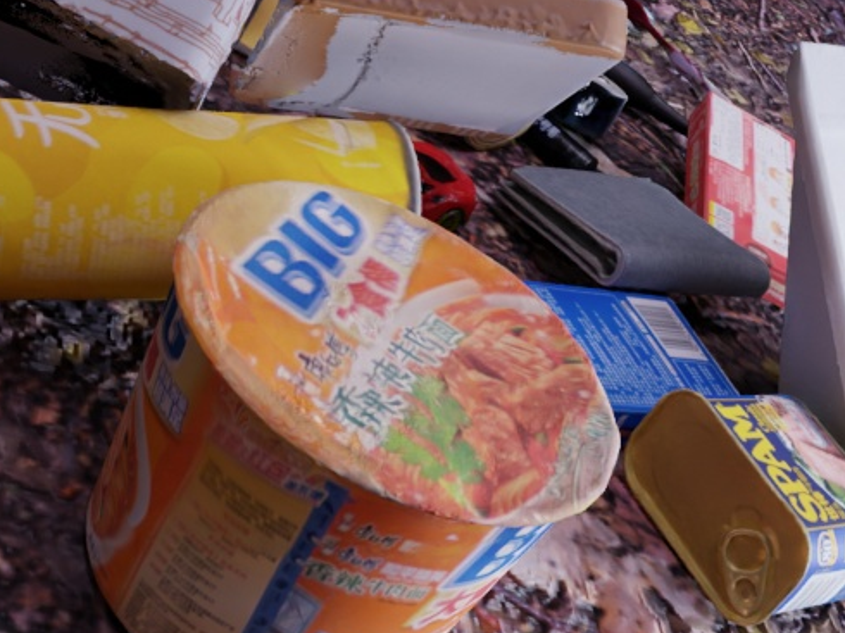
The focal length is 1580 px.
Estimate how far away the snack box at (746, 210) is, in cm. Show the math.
Edges: (711, 89), (780, 306)
True size ≈ 14.0 cm
Size in pixels = sqrt((780 - 711)^2 + (306 - 89)^2) = 228 px
Distance = focal length * true size / size in pixels = 1580 * 14.0 / 228 = 97.0 cm
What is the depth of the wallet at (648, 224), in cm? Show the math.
Edges: (510, 224), (758, 255)
True size ≈ 13.3 cm
Size in pixels = sqrt((758 - 510)^2 + (255 - 224)^2) = 250 px
Distance = focal length * true size / size in pixels = 1580 * 13.3 / 250 = 84.1 cm
